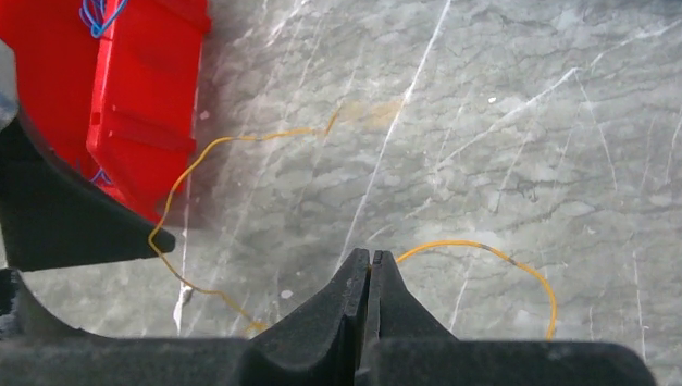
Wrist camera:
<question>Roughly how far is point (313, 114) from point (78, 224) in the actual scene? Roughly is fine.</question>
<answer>approx. 15 centimetres</answer>
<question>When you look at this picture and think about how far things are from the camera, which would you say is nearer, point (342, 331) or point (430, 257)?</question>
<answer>point (342, 331)</answer>
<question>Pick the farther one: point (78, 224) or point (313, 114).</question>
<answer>point (313, 114)</answer>
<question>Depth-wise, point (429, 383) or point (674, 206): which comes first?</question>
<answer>point (429, 383)</answer>
